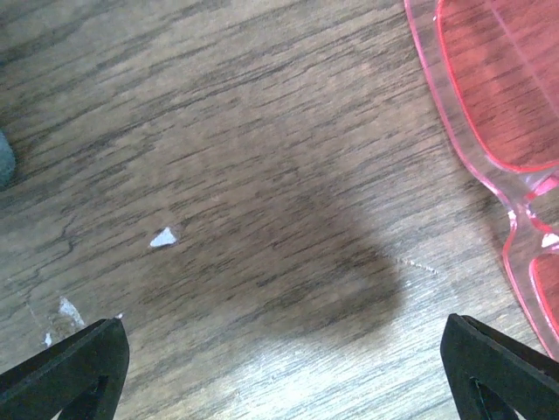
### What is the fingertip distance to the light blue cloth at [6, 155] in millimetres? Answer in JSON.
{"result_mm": 90}

